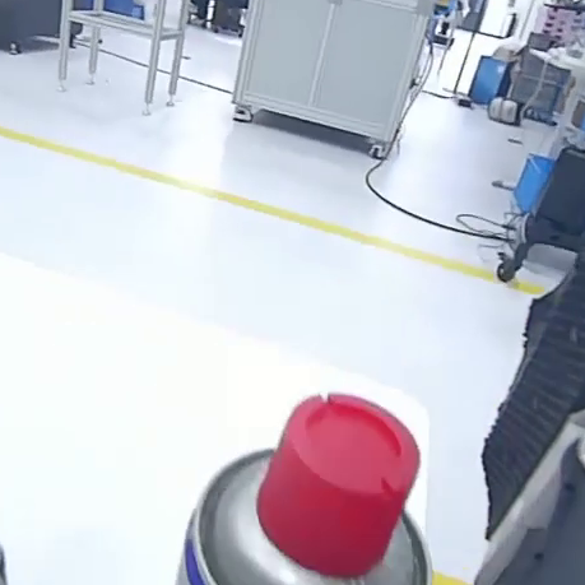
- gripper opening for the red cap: 3.3 cm
